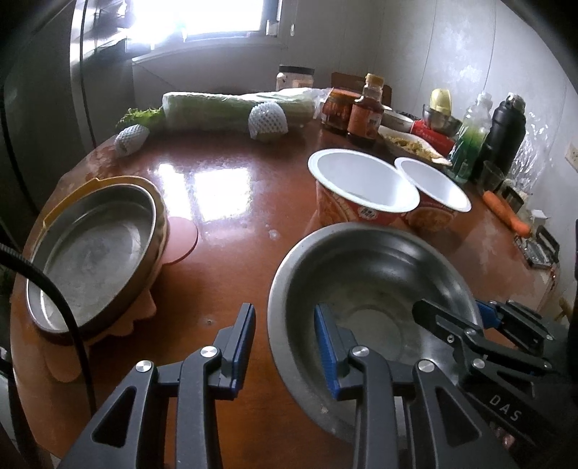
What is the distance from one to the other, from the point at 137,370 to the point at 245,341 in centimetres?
4.7

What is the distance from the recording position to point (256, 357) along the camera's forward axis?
0.422 ft

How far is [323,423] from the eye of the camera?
0.069 m

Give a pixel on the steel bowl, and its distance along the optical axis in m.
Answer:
(365, 284), 0.159 m

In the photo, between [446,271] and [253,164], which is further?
[253,164]

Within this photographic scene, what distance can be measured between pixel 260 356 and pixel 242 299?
0.143 ft

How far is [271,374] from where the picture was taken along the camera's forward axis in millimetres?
122

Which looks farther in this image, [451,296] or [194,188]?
[194,188]

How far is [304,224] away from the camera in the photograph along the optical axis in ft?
0.700

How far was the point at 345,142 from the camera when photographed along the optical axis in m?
0.388

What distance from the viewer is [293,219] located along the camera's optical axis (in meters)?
0.216

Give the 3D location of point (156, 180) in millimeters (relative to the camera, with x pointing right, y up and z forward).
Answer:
(-171, 94, 244)

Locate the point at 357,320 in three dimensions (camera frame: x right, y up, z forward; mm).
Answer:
(49, -49, 146)

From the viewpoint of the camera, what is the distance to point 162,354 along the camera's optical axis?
0.119 metres

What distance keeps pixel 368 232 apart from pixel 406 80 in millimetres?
1376

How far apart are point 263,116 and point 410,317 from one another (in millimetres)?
325

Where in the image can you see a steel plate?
(90,252)

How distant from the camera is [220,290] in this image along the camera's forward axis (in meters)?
0.157
